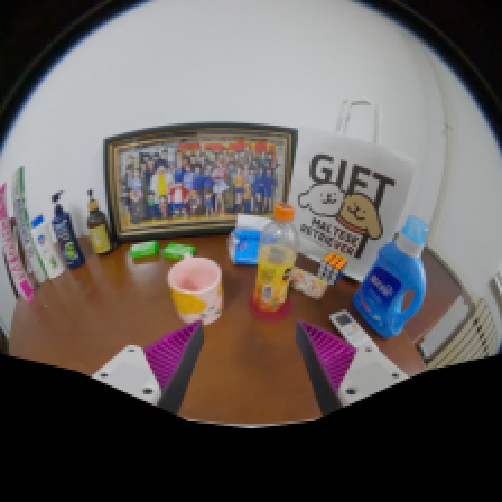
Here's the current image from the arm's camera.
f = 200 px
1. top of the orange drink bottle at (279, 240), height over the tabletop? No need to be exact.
Its top is 22cm up.
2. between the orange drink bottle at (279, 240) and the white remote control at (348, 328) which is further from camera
My answer is the white remote control.
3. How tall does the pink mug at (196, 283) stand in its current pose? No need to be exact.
It's 9cm tall.
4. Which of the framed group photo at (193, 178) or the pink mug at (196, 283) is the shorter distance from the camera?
That would be the pink mug.
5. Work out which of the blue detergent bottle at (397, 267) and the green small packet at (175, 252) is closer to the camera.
The blue detergent bottle, it seems.
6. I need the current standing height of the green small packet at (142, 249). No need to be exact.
I'd say 3cm.
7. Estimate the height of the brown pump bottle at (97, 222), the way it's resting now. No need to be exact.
It's 17cm tall.
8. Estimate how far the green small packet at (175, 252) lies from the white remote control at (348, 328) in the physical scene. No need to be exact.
46cm
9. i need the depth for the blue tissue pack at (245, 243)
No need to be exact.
I'd estimate 49cm.
